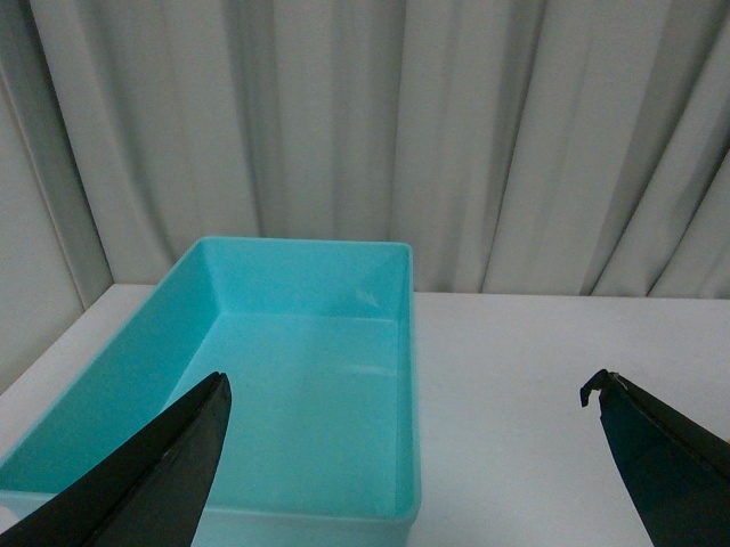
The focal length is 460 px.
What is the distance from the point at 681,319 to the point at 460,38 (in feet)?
1.437

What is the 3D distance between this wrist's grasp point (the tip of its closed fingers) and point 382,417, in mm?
334

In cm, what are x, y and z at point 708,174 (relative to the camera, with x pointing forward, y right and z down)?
(51.0, 39.0, -11.9)

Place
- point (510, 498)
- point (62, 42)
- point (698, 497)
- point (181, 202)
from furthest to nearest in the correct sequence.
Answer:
point (181, 202) > point (62, 42) > point (510, 498) > point (698, 497)

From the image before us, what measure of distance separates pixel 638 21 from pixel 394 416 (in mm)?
425

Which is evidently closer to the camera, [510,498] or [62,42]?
[510,498]

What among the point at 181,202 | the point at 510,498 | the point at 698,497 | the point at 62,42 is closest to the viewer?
the point at 698,497

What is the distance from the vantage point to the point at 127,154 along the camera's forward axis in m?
0.510

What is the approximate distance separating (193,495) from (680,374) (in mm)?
551

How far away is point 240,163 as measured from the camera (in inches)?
19.76

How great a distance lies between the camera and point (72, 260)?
54.2cm

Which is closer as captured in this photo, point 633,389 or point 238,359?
point 633,389

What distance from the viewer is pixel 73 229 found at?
0.539 m

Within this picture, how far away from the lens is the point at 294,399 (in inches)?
17.27

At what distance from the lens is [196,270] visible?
0.494m

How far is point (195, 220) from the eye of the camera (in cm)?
55.7

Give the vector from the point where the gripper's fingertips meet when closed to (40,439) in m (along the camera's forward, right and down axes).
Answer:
(0.182, -0.213, 0.079)

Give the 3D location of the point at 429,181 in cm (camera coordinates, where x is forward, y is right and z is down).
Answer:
(51.2, 7.3, -11.1)

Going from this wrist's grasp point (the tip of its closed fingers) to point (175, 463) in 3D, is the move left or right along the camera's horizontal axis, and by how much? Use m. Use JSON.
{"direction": "left", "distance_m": 0.041}

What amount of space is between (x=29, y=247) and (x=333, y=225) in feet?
1.080

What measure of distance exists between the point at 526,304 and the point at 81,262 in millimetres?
563

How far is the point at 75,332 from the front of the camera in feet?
1.748

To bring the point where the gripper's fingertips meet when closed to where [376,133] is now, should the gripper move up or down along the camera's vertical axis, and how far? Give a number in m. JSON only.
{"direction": "up", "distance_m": 0.180}

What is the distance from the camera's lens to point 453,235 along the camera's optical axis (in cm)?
55.4

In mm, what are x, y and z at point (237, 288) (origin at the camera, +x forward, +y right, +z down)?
(537, -149, 10)

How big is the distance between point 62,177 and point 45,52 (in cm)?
12.9

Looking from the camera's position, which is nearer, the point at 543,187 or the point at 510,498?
the point at 510,498
